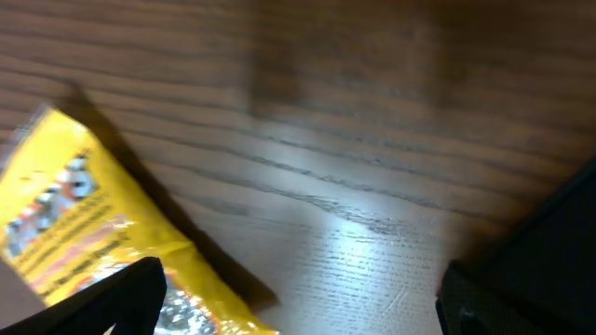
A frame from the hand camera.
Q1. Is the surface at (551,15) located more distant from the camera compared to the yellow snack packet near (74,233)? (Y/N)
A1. N

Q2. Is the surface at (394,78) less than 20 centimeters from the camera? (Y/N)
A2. Y

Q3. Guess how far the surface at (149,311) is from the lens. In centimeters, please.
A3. 9.1 centimeters.

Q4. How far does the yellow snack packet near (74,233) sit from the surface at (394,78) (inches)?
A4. Just about 6.8 inches.

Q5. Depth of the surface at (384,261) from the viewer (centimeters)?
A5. Looks like 16.2 centimeters.

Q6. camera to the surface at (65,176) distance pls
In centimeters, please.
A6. Roughly 15.0 centimeters from the viewpoint.

